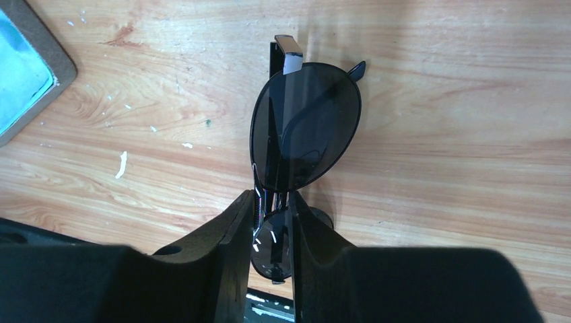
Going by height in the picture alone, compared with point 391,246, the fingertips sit higher.
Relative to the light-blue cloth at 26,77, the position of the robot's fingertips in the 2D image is lower.
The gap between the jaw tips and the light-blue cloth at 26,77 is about 0.189 m.
